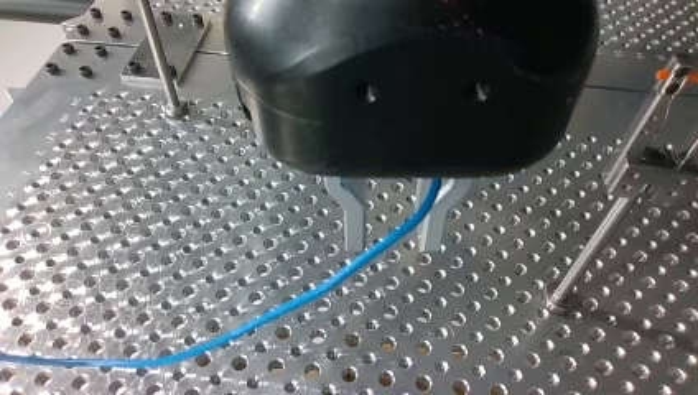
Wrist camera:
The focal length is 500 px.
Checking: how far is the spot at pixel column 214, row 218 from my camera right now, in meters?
Its depth is about 0.337m.

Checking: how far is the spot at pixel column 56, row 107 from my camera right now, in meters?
Its depth is about 0.401m.

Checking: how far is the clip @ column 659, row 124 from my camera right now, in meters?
Its depth is about 0.192m.

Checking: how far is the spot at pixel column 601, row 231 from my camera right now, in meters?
Its depth is about 0.247m.

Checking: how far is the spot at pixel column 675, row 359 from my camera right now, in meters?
Its depth is about 0.283m.

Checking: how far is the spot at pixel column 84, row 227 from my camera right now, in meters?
Its depth is about 0.332m.

